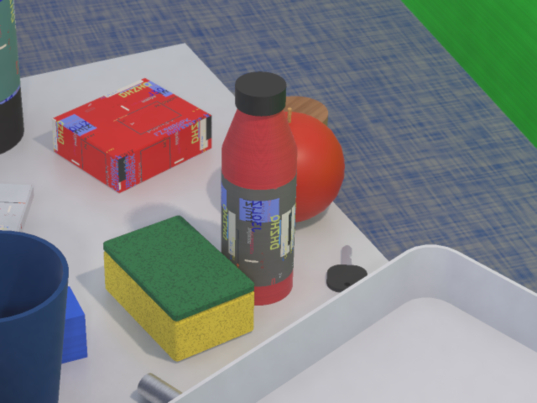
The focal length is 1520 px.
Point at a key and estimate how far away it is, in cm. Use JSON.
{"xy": [344, 272], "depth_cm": 97.3}
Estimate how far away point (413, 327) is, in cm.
92.7
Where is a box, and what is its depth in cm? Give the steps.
Location: (132, 134)
Edges: (70, 162), (196, 107)
Size in pixels = √((196 - 70)² + (162 - 107)²) = 137 px
Real size ≈ 9.8 cm
Distance = focal length · real size / size in pixels = 1520 · 9.8 / 137 = 108.7 cm
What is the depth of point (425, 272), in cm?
94.1
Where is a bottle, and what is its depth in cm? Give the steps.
Location: (260, 187)
Edges: (221, 188), (295, 188)
Size in pixels = 295 - 221 = 74 px
Real size ≈ 4.4 cm
Distance = focal length · real size / size in pixels = 1520 · 4.4 / 74 = 90.4 cm
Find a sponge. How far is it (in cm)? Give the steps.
Location: (179, 287)
Edges: (128, 232), (230, 339)
Size in pixels = √((230 - 128)² + (339 - 232)²) = 148 px
Real size ≈ 9.5 cm
Distance = focal length · real size / size in pixels = 1520 · 9.5 / 148 = 97.6 cm
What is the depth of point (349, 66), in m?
1.209
